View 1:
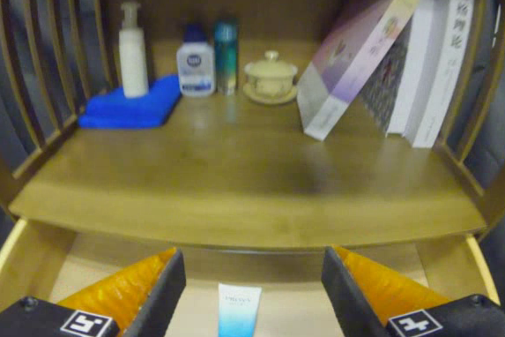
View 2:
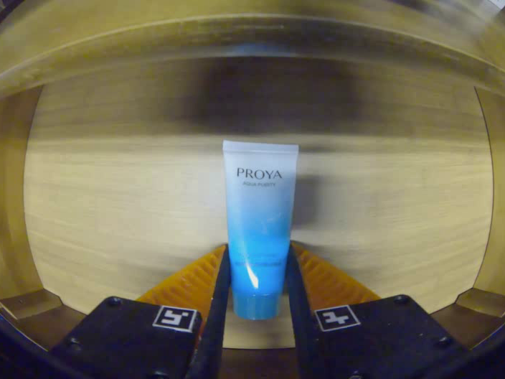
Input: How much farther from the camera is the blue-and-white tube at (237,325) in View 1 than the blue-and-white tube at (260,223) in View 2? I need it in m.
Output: 0.123
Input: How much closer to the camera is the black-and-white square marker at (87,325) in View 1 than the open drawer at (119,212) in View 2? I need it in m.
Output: 0.075
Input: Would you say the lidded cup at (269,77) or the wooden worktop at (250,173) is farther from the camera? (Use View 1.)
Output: lidded cup
